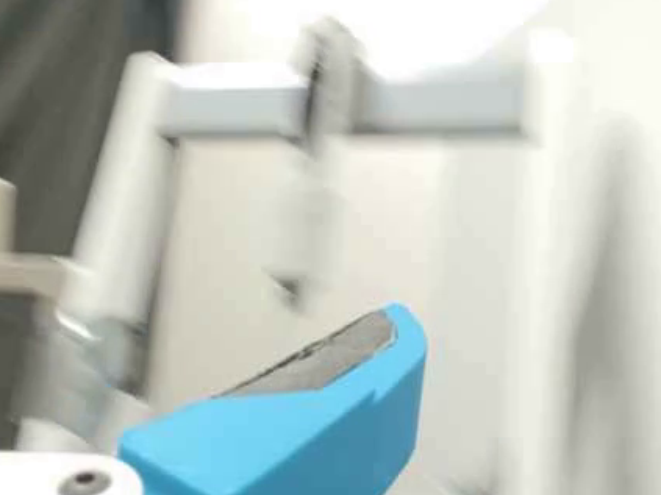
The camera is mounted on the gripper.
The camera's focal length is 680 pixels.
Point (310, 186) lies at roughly 41 cm from the camera.
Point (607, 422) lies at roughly 41 cm from the camera.
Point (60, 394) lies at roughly 40 cm from the camera.
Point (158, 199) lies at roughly 45 cm from the camera.
